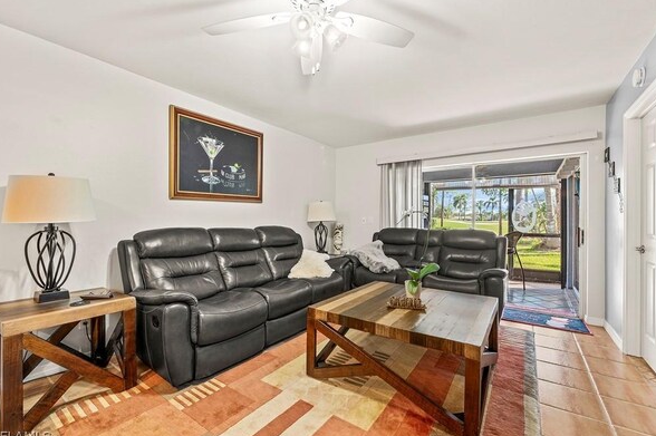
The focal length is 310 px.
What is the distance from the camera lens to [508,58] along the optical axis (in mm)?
2332

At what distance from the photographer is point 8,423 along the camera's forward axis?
1.58 metres

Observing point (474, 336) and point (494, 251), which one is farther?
point (494, 251)

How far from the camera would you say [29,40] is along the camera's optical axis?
213 centimetres

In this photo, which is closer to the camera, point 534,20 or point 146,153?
point 534,20

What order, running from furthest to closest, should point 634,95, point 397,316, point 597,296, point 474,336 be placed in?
point 597,296, point 634,95, point 397,316, point 474,336

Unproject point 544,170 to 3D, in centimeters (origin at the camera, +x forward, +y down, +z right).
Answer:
(475, -76, 341)

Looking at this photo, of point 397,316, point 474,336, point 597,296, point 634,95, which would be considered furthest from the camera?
point 597,296

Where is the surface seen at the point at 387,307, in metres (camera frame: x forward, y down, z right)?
(2.19, 0.63, 0.43)

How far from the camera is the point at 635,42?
2105mm

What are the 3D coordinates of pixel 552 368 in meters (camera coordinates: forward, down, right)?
(2.35, 1.16, 1.73)

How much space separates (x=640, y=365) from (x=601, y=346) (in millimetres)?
368

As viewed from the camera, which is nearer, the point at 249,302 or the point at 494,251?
the point at 249,302

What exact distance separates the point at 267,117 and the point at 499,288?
321cm

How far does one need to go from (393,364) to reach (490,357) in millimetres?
707

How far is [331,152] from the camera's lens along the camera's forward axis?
5312 mm

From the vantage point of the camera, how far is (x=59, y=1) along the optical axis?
5.88ft

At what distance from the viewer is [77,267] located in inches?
93.4

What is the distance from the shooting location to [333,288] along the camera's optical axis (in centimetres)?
335

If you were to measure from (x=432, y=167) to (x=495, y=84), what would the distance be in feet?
5.98

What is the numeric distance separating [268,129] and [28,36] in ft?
7.58

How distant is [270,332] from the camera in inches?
103

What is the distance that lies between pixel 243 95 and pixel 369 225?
2.85 metres
